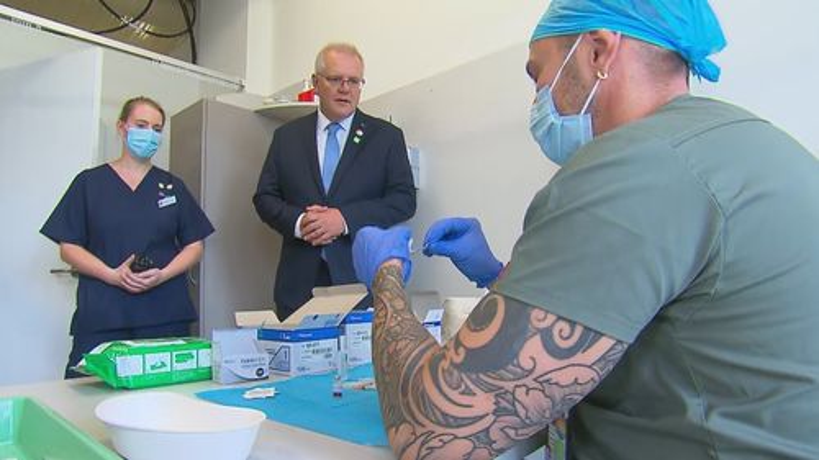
In camera coordinates, the man in dark suit at 330,182 has a depth of 8.4 ft.
Of the point at 208,115 and the blue nitrile glove at 464,249, the camera is closer to the blue nitrile glove at 464,249.
The picture puts the point at 762,63 at a depth of 5.8 ft.
From where the picture was taken, the point at 371,38 is about 10.1 ft away.
The camera depth at the point at 760,357 is 3.2 ft.
